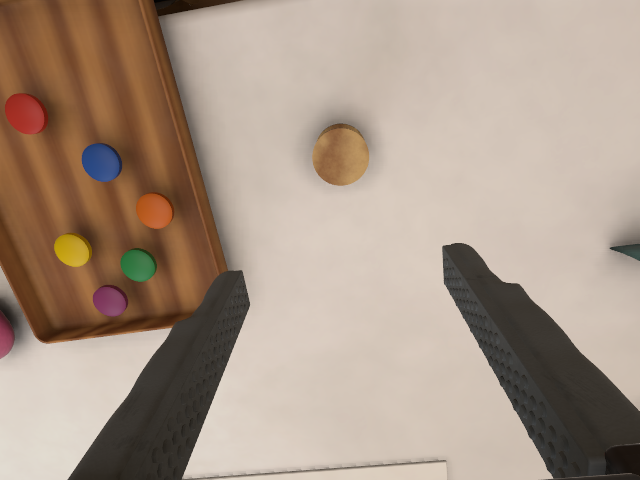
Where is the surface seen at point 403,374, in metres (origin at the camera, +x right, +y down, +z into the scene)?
(0.114, 0.183, 0.554)

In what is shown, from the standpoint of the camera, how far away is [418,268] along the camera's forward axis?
19.60 inches

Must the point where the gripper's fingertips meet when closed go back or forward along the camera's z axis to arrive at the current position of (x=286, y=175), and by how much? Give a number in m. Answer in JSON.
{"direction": "forward", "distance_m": 0.297}

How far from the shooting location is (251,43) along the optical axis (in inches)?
16.44

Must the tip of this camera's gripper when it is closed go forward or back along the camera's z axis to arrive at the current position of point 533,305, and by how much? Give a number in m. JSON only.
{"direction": "back", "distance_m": 0.056}

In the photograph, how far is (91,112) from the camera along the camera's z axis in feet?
1.462

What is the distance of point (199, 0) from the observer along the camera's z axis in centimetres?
106.1

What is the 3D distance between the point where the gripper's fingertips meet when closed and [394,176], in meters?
0.313

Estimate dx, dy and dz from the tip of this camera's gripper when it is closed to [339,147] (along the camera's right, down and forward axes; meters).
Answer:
(0.010, -0.105, 0.227)

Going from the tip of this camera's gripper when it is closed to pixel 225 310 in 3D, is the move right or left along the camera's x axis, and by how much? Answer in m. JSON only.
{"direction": "left", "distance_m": 0.042}

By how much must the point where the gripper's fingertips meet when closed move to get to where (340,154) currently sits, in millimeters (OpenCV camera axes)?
(11, -98, 230)

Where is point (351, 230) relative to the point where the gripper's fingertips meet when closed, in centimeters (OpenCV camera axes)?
(2.8, -2.6, 31.7)

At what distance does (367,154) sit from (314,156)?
5.2cm

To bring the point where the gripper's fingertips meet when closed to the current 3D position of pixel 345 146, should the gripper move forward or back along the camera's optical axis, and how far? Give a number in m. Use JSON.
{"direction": "forward", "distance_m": 0.227}

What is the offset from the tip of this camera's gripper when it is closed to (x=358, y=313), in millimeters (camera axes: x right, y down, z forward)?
(40, 80, 357)

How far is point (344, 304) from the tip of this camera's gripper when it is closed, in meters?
0.360

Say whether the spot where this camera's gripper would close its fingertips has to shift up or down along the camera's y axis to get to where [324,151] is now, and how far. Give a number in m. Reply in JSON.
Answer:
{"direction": "up", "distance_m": 0.101}

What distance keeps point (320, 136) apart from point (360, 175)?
55mm

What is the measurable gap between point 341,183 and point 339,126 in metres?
0.069

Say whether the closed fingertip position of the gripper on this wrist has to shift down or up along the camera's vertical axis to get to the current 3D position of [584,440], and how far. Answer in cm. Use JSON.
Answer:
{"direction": "down", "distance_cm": 2.0}
